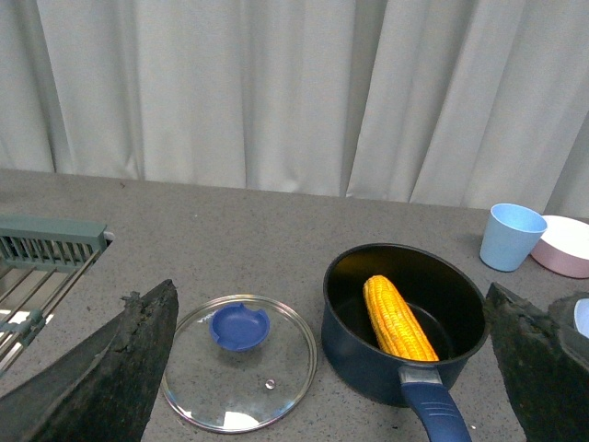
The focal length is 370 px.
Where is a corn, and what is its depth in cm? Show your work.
Position in the image: (398, 318)
Opposite edges: (376, 335), (412, 314)
Apparent size = √((412 - 376)² + (335 - 314)²) = 42 px
Actual size ≈ 4.5 cm
Depth = focal length × actual size / apparent size = 370 × 4.5 / 42 = 39.6 cm
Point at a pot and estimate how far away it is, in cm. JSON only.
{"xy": [353, 349], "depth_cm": 34.4}
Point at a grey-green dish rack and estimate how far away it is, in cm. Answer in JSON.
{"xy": [46, 244], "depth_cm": 60.3}
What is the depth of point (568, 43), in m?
0.55
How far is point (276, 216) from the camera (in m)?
0.65
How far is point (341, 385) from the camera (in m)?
0.38
